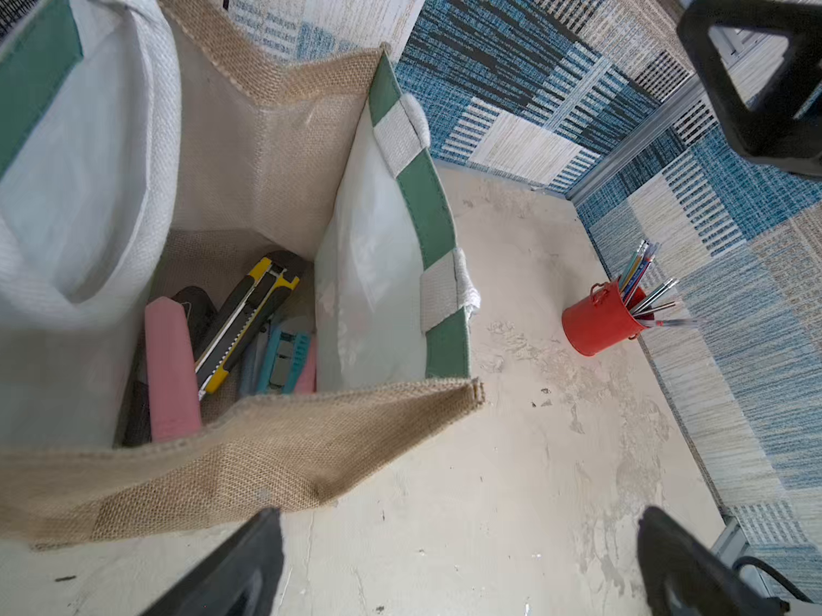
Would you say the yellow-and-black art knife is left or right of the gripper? Left.
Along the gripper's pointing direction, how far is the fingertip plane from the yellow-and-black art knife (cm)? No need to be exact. 23 centimetres.
